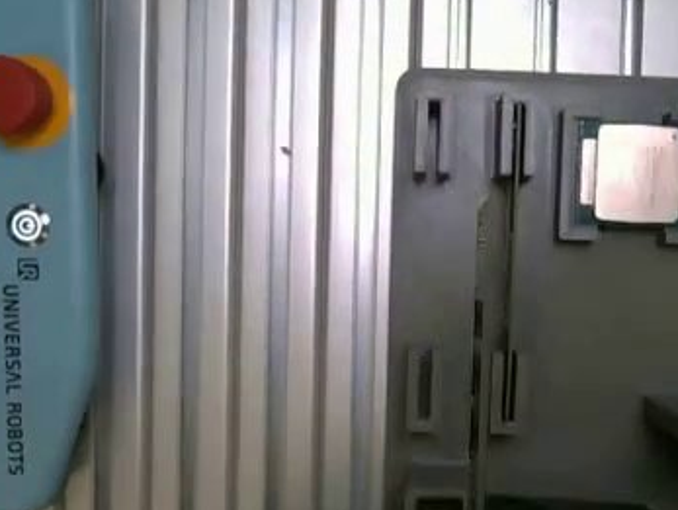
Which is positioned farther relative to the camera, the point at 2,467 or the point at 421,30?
the point at 421,30

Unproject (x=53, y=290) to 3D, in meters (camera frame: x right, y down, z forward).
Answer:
(-0.115, 0.015, 0.323)

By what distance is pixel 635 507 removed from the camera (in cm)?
30.3

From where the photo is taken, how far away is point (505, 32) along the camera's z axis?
35.2 cm

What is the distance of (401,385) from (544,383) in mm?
65

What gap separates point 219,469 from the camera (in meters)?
0.357

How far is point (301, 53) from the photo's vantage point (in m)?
0.361

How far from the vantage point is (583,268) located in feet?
1.111

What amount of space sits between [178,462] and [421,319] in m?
0.130

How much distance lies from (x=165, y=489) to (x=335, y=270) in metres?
0.129

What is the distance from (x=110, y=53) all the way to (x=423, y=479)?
238 millimetres

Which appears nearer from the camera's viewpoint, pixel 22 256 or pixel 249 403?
pixel 22 256

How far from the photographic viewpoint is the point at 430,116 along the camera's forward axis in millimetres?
338

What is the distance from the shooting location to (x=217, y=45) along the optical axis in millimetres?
363

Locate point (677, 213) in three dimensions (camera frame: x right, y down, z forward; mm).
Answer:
(146, -18, 323)

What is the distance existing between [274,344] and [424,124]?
121 millimetres

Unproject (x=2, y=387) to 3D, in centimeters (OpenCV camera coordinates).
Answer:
(-13.7, 5.5, 32.5)

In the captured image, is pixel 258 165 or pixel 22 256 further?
pixel 258 165

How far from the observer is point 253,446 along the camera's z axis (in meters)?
0.356

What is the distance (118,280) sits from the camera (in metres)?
0.363

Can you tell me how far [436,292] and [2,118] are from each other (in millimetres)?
187
